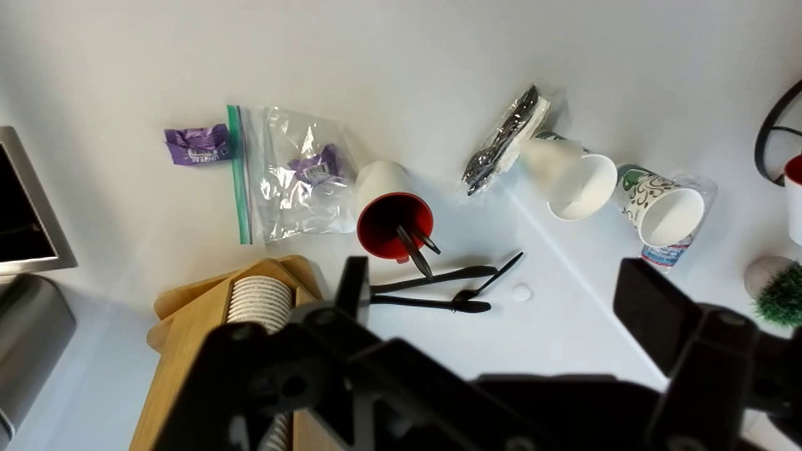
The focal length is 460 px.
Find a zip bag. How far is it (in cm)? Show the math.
Pixel: (276, 206)
Edges: (233, 175), (352, 163)
Apparent size = sqrt((352 - 233)**2 + (175 - 163)**2) = 120 px
Physical size ~ 14.5 cm
Distance = focal length * physical size / apparent size = 460 * 14.5 / 120 = 55.6 cm
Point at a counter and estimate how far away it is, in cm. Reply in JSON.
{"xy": [551, 339], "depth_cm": 83.9}
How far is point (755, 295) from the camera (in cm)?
79.8
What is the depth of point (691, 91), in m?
0.625
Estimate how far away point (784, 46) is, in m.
0.615
